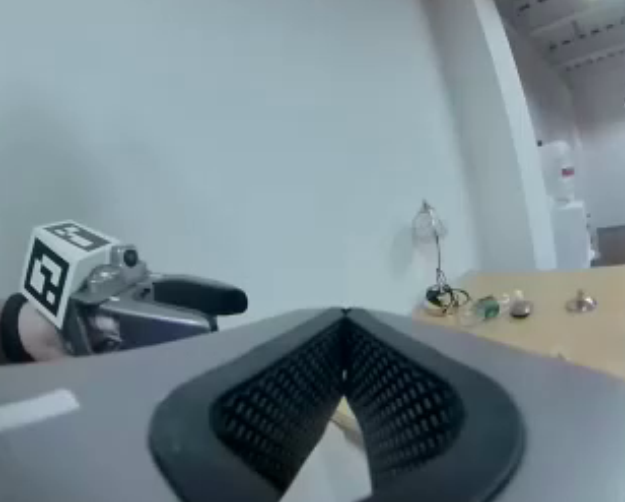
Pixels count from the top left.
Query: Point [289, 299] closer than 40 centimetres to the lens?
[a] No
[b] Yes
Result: [a]
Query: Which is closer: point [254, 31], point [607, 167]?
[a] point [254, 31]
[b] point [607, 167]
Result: [a]
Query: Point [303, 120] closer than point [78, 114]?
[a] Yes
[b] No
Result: [b]
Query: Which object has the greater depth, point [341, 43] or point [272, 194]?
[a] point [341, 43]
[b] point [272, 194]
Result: [a]
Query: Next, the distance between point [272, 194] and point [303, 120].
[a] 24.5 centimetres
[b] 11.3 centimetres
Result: [a]
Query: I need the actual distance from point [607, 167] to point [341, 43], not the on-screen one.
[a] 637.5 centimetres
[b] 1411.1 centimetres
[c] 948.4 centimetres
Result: [a]
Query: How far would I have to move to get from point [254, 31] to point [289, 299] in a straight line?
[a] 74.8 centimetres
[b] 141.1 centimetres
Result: [a]
